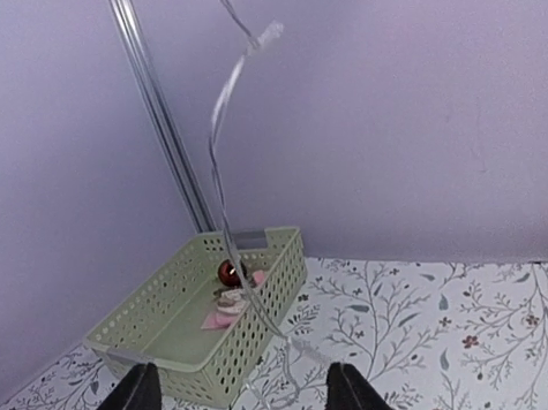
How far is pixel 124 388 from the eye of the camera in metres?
0.08

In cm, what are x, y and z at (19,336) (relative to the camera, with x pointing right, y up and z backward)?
(-41.7, -22.7, -53.3)

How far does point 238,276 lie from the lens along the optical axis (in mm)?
618

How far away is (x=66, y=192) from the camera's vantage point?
61.7 cm

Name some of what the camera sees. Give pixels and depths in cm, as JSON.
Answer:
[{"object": "red ball", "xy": [229, 272], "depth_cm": 62.6}, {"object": "basket", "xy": [205, 316], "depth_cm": 57.9}]

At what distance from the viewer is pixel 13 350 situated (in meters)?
0.52

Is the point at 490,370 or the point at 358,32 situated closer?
the point at 490,370

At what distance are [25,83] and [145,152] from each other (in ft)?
0.92

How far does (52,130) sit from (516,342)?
736 millimetres

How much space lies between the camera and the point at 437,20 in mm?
429

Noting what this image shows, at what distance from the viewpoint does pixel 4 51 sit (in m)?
0.51

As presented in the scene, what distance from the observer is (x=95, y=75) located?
2.160 feet

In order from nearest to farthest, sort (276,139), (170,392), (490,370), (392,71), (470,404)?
(470,404)
(490,370)
(170,392)
(392,71)
(276,139)

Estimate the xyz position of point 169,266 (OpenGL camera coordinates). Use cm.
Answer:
(-16.8, -10.0, -61.2)

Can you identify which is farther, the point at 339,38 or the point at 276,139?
the point at 276,139

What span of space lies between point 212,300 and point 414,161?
1.238 ft

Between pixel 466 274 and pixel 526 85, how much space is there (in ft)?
0.83

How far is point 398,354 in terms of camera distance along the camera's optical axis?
1.315 ft
